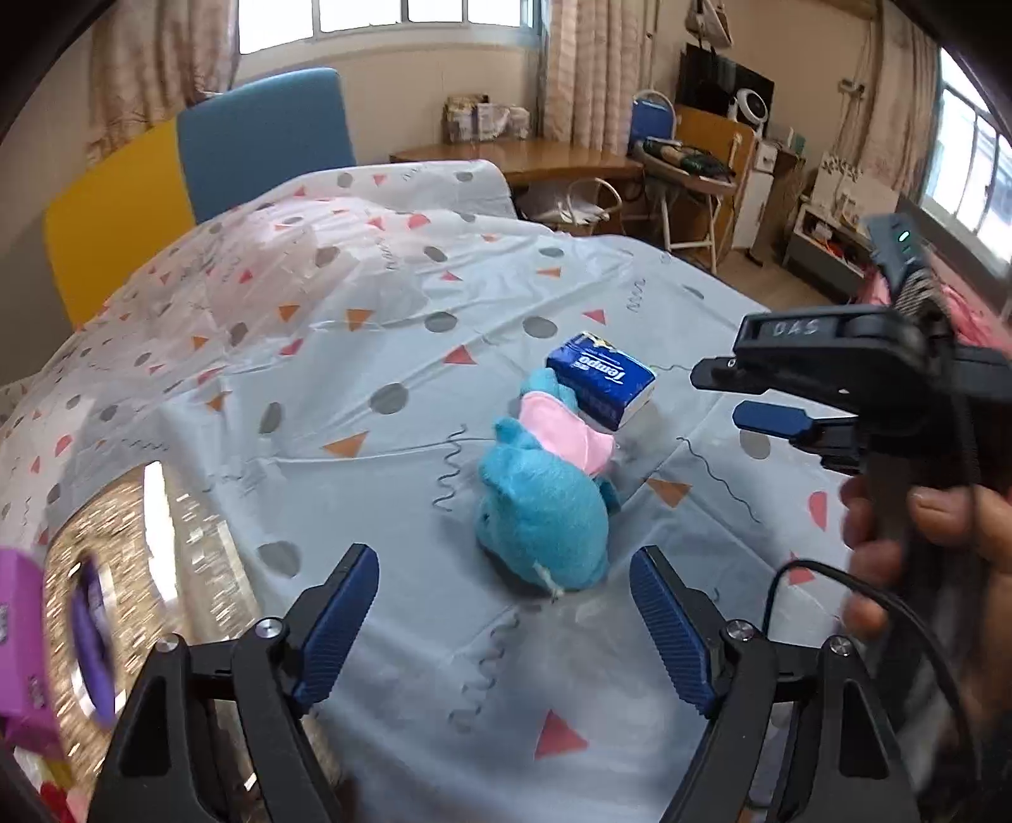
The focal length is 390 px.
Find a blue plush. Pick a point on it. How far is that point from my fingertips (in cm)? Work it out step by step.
Where the fingertips would meet: pixel (502, 544), depth ≈ 13.1 cm
Blue plush: pixel (543, 515), depth ≈ 16.6 cm
Forward = object depth - fingertip depth = 16.6 - 13.1 = 3.5 cm
Right of the fingertips ≈ 1.8 cm
Down from the fingertips ≈ -0.3 cm
Straight-line distance = √(forward² + right² + down²) = √(3.5² + 1.8² + (-0.3)²) = 3.9 cm
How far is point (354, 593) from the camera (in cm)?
9.5
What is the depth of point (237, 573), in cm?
16.8
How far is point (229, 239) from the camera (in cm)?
44.2
